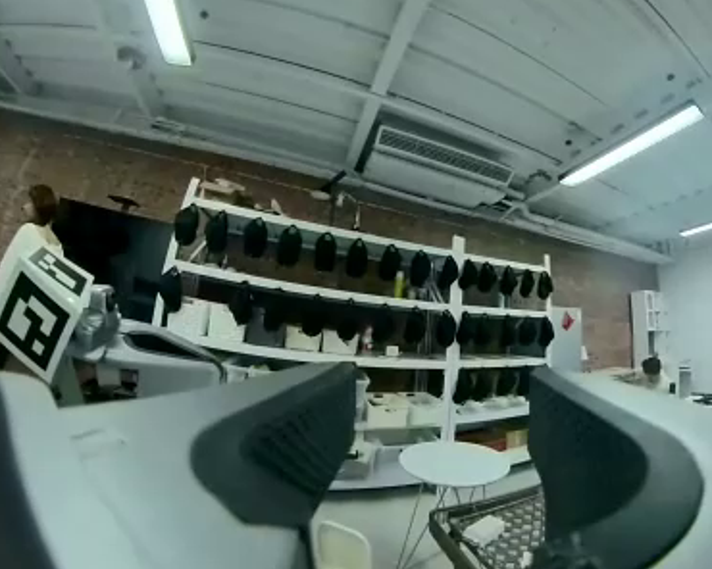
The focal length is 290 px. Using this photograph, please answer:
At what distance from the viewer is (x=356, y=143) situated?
225.9 centimetres

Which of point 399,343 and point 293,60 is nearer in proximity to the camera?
point 293,60

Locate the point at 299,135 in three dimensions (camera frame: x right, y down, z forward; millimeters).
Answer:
(-610, -1404, 2641)

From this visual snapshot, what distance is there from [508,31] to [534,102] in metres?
0.639

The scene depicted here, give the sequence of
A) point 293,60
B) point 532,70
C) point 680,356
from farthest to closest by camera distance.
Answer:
point 680,356 > point 293,60 > point 532,70

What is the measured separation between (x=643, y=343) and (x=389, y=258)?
4.072 metres

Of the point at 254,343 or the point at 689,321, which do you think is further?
the point at 689,321

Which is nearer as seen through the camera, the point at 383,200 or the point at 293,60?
the point at 293,60

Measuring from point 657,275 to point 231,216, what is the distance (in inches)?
241.05

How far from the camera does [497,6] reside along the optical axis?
0.934 meters

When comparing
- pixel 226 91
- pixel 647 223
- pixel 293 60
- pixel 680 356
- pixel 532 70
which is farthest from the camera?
pixel 680 356

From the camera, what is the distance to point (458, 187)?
7.887ft

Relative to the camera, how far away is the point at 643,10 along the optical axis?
1.810 ft

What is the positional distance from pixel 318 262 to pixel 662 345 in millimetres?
5013

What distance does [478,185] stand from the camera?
2.294 meters

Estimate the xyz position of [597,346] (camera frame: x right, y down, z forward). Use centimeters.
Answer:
(307.4, 99.0, 299.5)

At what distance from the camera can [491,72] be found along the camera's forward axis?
1373mm

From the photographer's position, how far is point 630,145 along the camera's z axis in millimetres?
1150

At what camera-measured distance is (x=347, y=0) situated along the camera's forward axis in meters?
1.152

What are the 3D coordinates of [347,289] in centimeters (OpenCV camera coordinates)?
(-7.7, 4.3, 259.9)

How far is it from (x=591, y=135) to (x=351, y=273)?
221.9 centimetres

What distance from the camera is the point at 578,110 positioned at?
141.3cm

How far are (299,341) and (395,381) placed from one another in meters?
1.049
